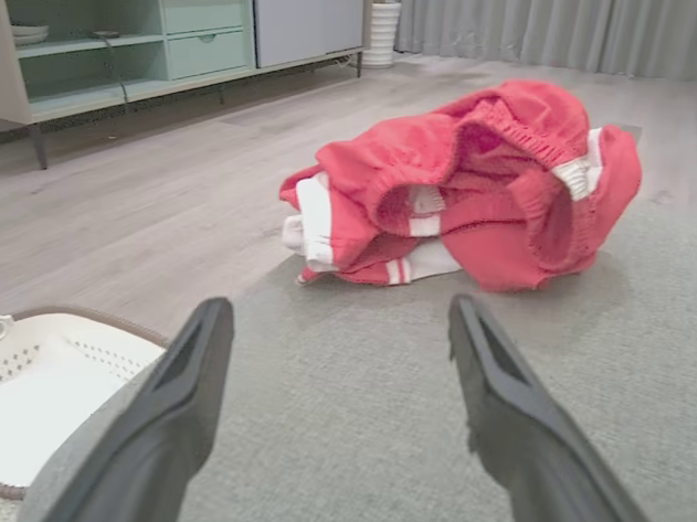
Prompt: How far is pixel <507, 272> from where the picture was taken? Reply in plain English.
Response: Pixel <507, 272> sits about 308 millimetres away.

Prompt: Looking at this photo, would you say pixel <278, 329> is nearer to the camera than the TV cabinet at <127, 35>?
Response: Yes.

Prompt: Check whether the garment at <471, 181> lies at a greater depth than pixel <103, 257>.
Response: No.

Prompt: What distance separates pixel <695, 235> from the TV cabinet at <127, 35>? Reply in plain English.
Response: Around 1859 millimetres.

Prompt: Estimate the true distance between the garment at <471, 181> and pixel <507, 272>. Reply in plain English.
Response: About 60 millimetres apart.

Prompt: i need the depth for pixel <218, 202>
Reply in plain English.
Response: 1400 millimetres, roughly.

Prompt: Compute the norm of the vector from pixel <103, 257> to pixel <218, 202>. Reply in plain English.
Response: approx 358 millimetres

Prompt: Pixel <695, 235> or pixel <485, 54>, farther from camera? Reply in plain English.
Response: Pixel <485, 54>, by depth.

